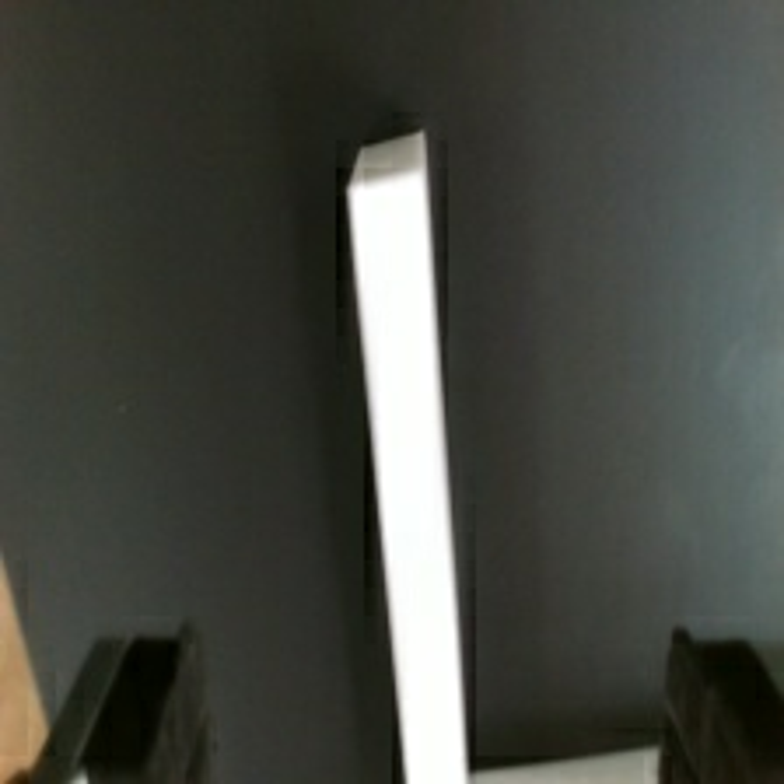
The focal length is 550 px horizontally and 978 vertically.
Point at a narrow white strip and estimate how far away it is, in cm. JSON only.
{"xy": [386, 190], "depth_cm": 15.1}
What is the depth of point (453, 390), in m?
0.195
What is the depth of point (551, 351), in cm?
19.0
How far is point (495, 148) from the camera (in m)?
0.175
